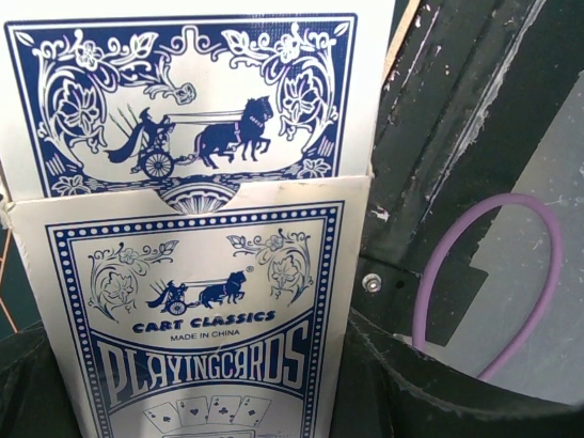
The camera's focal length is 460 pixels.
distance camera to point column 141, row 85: 7cm
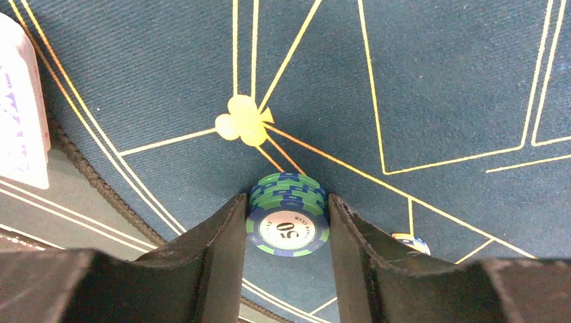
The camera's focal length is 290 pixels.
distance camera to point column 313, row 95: 12cm
